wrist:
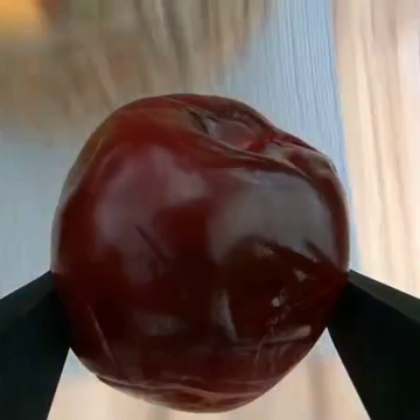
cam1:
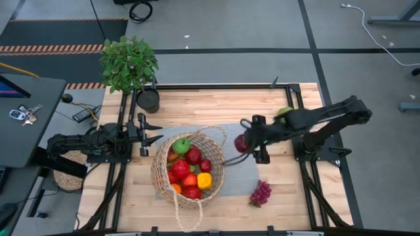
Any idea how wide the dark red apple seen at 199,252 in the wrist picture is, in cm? 6.9 cm
